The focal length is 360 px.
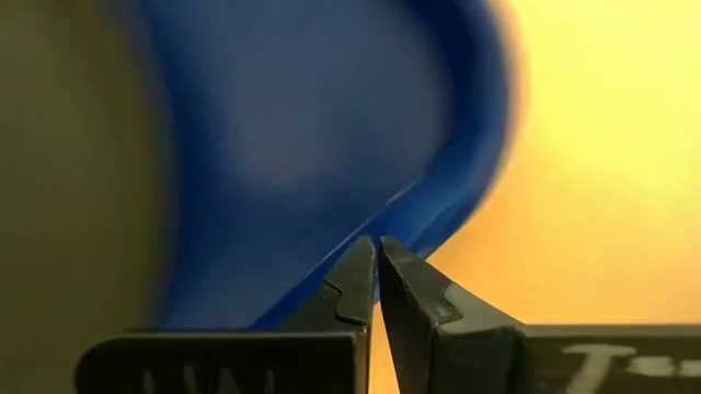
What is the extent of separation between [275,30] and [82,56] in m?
0.082

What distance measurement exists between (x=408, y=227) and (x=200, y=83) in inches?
4.24

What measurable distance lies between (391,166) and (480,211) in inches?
1.85

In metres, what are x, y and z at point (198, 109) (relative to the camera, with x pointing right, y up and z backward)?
(-0.064, 0.038, -0.152)

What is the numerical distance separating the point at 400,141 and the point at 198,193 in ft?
0.300

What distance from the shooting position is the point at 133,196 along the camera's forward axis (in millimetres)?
153

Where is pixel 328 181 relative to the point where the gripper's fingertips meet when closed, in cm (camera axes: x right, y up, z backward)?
(-2.0, 2.6, -4.9)

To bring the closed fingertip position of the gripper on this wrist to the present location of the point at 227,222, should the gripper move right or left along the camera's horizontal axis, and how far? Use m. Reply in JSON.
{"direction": "left", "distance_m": 0.064}

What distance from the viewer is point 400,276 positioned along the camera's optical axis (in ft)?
0.248

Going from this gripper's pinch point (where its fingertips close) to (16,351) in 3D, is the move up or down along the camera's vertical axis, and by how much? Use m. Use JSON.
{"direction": "down", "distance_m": 0.050}

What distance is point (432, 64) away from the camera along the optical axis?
0.154m

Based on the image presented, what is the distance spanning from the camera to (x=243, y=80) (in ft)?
0.500

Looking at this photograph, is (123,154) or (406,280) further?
(123,154)

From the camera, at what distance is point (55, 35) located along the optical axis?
0.147m

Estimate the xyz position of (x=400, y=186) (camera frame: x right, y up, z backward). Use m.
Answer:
(0.023, 0.005, -0.159)

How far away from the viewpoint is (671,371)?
0.035 m

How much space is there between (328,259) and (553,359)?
12.9 cm

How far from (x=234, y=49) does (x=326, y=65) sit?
40mm

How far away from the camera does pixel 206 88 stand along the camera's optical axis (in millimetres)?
151

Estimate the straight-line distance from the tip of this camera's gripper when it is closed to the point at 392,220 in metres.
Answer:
0.047

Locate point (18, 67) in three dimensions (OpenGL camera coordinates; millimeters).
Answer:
(-138, 54, -147)

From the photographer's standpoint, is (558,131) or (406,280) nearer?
(406,280)

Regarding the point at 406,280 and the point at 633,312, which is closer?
the point at 406,280

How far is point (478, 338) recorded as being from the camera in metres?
0.042

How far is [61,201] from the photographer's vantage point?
0.152 m
